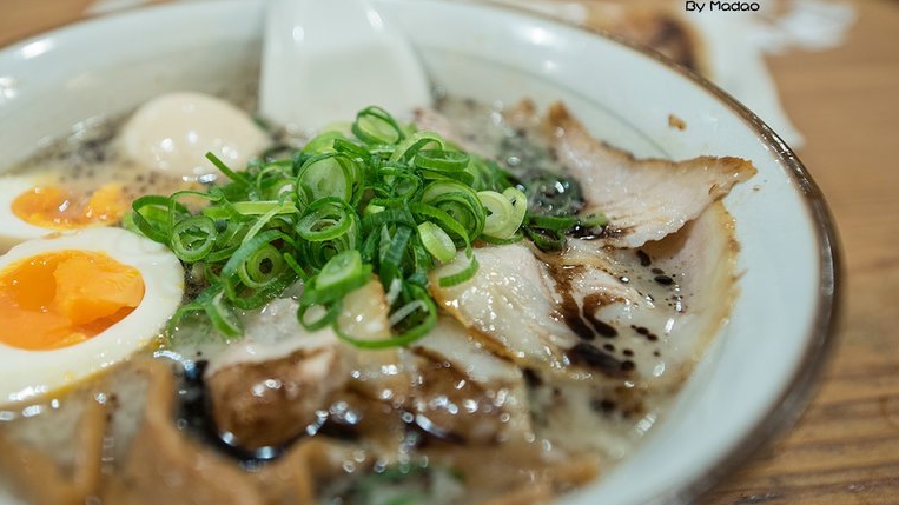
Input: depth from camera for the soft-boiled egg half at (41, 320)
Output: 18.8 centimetres
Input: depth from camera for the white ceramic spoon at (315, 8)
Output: 25.3 centimetres
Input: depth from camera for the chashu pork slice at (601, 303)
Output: 18.7 centimetres
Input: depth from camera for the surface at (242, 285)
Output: 19.0 centimetres
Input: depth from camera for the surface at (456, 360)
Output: 17.3 centimetres
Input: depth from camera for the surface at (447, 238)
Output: 18.8 centimetres
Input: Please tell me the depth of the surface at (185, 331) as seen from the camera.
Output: 18.7 centimetres
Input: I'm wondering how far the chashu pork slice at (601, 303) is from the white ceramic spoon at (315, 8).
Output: 10.8 centimetres
